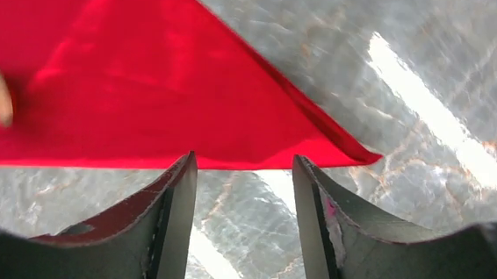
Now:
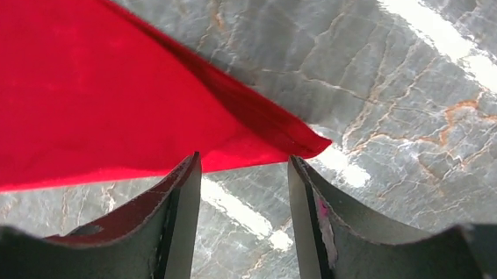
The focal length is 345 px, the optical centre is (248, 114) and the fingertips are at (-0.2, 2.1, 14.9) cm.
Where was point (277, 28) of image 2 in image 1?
[350, 63]
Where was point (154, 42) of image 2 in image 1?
[248, 56]
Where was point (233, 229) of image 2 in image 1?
[273, 230]
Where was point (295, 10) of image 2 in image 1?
[366, 51]
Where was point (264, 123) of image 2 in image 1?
[324, 137]
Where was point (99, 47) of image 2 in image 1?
[201, 55]
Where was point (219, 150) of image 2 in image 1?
[283, 153]
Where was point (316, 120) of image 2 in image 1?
[367, 140]
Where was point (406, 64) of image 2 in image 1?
[446, 105]
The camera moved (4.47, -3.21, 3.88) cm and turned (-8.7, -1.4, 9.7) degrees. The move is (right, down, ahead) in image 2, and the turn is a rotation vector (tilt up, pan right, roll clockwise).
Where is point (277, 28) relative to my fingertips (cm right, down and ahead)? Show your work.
Same point in image 1: (350, 63)
Lens distortion: small
Without the rotation = (350, 63) rotated by (8.7, 1.4, -9.7) degrees = (348, -11)
Disparity in x = 348 - 277 = 71 px
Pixels from centre = 348 - 248 = 100 px
Depth = (focal length · move right - pixels from centre · move ahead) / disparity = (345 · 4.47 - 100 · 3.88) / 71 = (1542.15 - 388) / 71 = 1154.15 / 71 = 16.3 cm
Right of the camera = (x - centre x) · depth / focal length = (277 - 248) · 16.3 / 345 = 1.4 cm
Down from the camera = (y - centre y) · depth / focal length = (28 - 114) · 16.3 / 345 = -4.1 cm
From the fingertips = (right, down, depth) - fingertips = (1.4, -4.1, 16.3) - (-0.2, 2.1, 14.9) = (1.6, -6.2, 1.4) cm
Would closing now pinch that exact spot? no
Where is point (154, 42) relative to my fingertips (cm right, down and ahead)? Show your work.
Same point in image 1: (248, 56)
Lens distortion: small
Without the rotation = (248, 56) rotated by (8.7, 1.4, -9.7) degrees = (242, 1)
Disparity in x = 242 - 154 = 88 px
Pixels from centre = 242 - 248 = -6 px
Depth = (focal length · move right - pixels from centre · move ahead) / disparity = (345 · 4.47 - (-6) · 3.88) / 88 = (1542.15 - (-23.28)) / 88 = 1565.43 / 88 = 17.8 cm
Right of the camera = (x - centre x) · depth / focal length = (154 - 248) · 17.8 / 345 = -4.8 cm
Down from the camera = (y - centre y) · depth / focal length = (42 - 114) · 17.8 / 345 = -3.7 cm
From the fingertips = (right, down, depth) - fingertips = (-4.8, -3.7, 17.8) - (-0.2, 2.1, 14.9) = (-4.6, -5.8, 2.9) cm
Would closing now pinch that exact spot? no
